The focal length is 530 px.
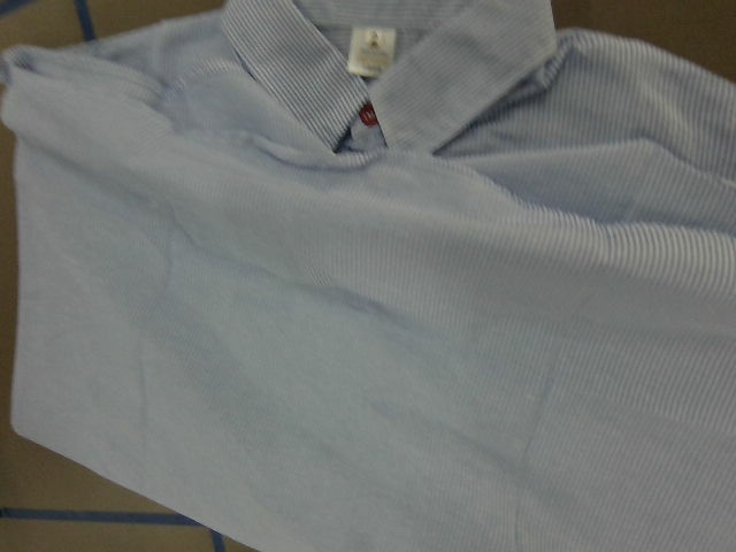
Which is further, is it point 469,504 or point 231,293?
point 231,293

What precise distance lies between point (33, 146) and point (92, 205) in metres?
0.062

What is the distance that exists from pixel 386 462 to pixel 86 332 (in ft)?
0.773

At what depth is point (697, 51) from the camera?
10.08 inches

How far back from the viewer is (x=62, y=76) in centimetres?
35.6

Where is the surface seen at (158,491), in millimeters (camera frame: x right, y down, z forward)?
(-158, 163, 398)

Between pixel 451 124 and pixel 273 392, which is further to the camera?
pixel 273 392

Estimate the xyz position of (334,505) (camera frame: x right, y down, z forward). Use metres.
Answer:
(-0.024, 0.154, 0.354)

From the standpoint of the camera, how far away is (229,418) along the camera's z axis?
0.365 m

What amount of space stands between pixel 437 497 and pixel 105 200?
0.296 m

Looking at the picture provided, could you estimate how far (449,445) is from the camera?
0.325 metres

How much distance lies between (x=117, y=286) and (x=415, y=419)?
22.8cm

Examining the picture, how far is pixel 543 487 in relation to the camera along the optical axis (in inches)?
12.14

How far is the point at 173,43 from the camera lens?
32.4 cm

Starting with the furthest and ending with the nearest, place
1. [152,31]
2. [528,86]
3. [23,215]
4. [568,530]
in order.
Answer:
[23,215], [152,31], [568,530], [528,86]

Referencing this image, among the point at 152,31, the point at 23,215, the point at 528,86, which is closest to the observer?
the point at 528,86

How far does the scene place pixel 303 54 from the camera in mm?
303

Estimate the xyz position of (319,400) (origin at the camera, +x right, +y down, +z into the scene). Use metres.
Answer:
(-0.033, 0.082, 0.344)

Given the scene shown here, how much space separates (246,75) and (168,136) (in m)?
0.068

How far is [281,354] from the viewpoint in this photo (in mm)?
348

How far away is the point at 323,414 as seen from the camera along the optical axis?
1.130 feet

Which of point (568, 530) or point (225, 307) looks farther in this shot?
point (225, 307)

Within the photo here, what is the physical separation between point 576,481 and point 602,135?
192 mm
